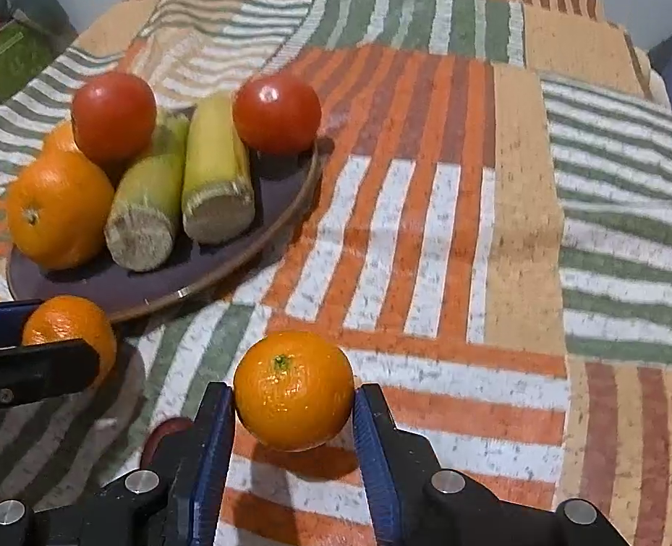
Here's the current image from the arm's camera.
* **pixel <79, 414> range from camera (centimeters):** 15.4
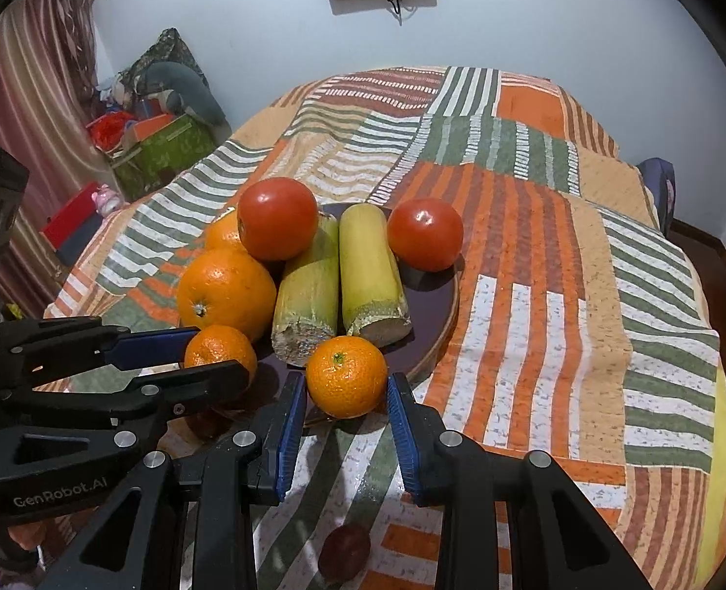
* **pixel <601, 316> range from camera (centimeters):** 15.0
